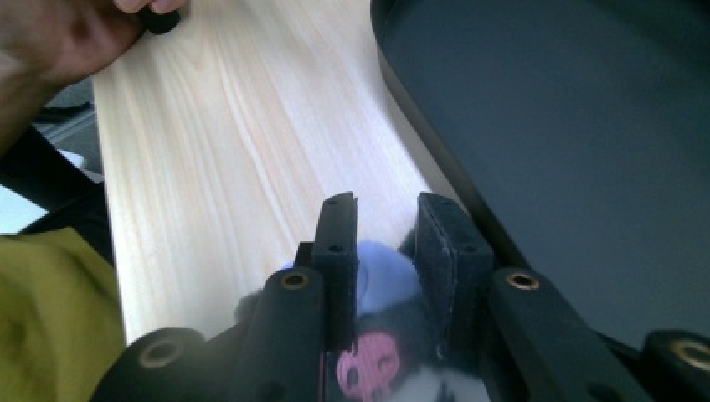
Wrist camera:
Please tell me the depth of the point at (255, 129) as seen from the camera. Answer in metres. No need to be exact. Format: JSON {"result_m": 0.20}
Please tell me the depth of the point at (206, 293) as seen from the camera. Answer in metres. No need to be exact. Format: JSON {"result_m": 0.16}
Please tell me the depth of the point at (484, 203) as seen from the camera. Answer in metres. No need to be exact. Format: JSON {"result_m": 0.13}
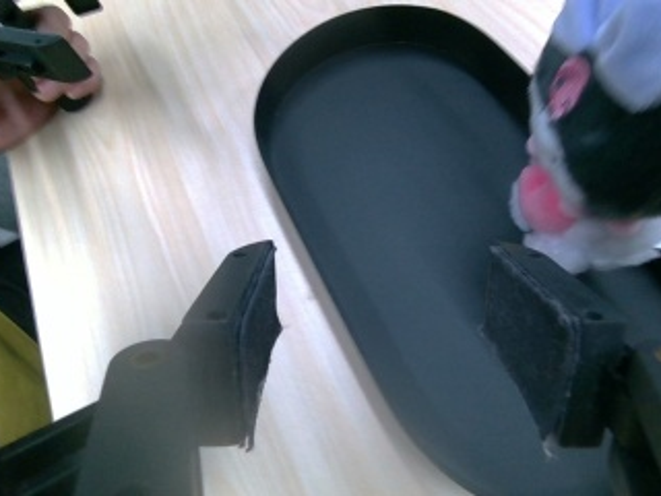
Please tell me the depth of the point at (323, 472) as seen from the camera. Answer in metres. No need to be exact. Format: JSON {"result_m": 0.21}
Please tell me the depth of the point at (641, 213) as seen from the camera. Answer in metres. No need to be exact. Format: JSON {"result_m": 0.16}
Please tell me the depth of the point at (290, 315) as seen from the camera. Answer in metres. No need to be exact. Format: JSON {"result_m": 0.24}
